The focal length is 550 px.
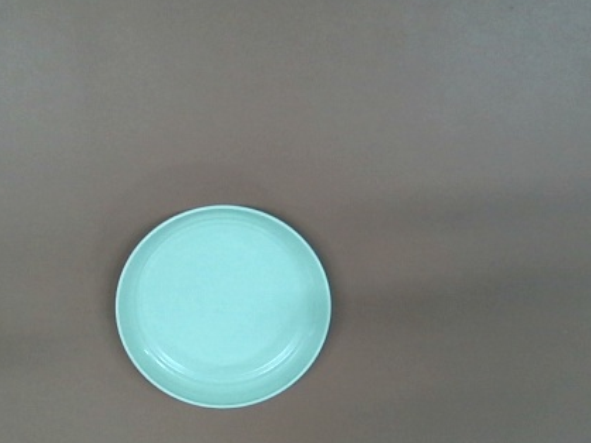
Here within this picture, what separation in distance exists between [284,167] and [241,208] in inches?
2.21

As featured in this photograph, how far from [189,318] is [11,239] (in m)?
0.180

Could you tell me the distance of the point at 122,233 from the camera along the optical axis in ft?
1.622

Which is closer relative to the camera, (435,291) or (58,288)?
(58,288)

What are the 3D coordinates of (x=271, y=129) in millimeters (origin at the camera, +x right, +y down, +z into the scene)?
(-22, -81, 495)

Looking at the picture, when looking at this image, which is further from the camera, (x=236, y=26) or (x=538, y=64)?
(x=538, y=64)

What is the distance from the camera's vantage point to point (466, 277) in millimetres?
547

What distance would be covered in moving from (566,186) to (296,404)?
33.4 centimetres

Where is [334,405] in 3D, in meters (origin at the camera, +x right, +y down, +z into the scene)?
(0.041, 0.191, 0.556)

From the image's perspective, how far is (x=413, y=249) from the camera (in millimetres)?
534

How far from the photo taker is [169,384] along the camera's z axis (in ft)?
1.674

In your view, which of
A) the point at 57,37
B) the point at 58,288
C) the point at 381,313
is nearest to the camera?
the point at 57,37

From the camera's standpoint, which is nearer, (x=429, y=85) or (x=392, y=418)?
(x=429, y=85)

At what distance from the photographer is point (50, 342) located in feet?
1.652

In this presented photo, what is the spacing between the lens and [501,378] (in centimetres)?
57.4

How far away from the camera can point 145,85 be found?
473 millimetres

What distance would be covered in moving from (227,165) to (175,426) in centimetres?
27.1

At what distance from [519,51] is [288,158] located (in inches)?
8.79

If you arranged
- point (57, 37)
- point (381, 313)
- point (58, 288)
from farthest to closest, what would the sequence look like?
point (381, 313), point (58, 288), point (57, 37)

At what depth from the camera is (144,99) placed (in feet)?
1.560

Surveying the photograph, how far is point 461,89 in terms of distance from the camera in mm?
511

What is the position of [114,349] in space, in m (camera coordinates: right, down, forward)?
(-0.177, 0.125, 0.514)

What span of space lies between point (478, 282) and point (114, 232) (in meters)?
0.354
